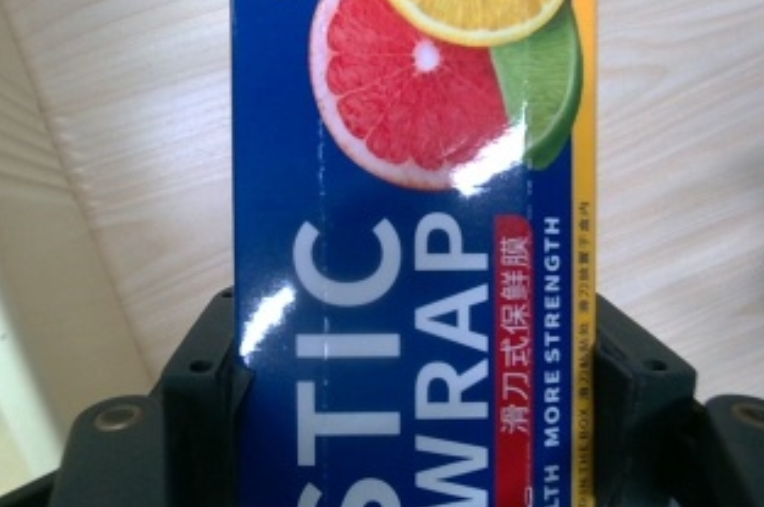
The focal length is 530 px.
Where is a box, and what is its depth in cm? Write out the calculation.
Location: (406, 286)
Edge pixels: (235, 285), (594, 285)
Apparent size = 594 − 235 = 359 px
Physical size ≈ 5.4 cm
Depth = focal length × physical size / apparent size = 530 × 5.4 / 359 = 8.0 cm
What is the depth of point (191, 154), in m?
0.28
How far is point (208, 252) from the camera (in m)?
0.29
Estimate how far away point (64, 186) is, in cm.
26.0
